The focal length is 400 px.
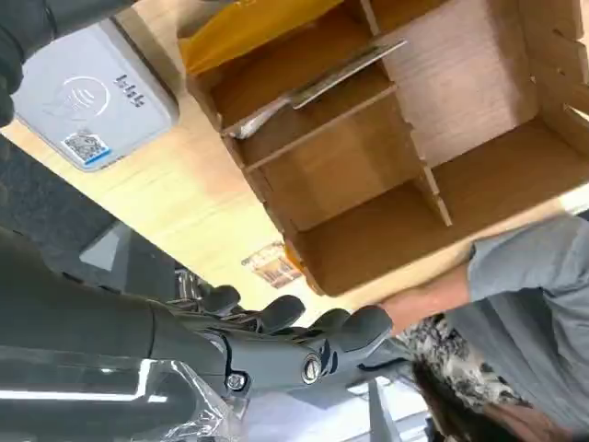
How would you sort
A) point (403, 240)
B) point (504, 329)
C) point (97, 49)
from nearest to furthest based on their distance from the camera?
point (97, 49), point (403, 240), point (504, 329)

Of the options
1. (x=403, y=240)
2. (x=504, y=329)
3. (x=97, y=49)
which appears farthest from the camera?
(x=504, y=329)

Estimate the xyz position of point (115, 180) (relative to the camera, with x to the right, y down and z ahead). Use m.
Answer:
(-0.145, -0.033, 0.313)

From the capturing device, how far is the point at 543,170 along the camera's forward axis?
265mm

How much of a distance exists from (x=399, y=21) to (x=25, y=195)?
47.74 inches

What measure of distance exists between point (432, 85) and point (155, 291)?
1.130 meters

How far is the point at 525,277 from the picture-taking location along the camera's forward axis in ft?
1.811

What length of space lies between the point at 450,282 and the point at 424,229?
34.7cm

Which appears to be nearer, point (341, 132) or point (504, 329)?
point (341, 132)

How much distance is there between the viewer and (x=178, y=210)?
0.359m

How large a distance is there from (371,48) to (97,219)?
123.3cm

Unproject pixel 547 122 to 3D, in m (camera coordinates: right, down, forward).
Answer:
(0.172, -0.068, 0.281)

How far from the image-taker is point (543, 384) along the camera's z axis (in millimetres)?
626

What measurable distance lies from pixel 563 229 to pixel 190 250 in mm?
477

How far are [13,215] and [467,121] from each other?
50.38 inches

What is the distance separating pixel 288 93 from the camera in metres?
0.213

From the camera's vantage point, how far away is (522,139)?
0.284 m

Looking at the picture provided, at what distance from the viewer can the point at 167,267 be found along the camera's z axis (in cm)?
130.2

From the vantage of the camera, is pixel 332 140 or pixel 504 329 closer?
pixel 332 140

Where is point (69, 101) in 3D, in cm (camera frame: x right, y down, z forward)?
(-13.4, -7.1, 22.9)

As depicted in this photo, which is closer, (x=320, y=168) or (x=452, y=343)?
(x=320, y=168)

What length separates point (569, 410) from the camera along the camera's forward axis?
1.994 feet

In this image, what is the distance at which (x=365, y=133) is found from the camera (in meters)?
0.273
